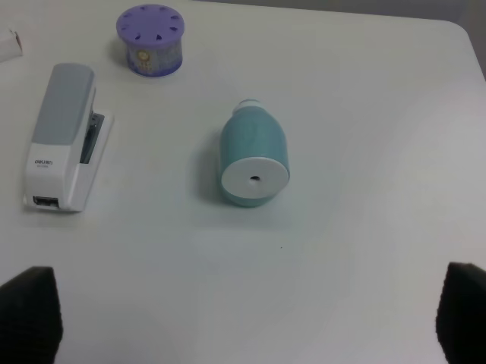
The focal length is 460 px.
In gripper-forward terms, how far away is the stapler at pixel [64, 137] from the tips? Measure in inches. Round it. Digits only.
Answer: 12
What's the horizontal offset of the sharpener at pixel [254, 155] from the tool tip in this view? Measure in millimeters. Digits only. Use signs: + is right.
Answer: +14
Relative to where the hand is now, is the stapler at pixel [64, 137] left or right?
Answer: left
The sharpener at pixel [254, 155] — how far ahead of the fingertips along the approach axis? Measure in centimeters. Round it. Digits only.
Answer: 26
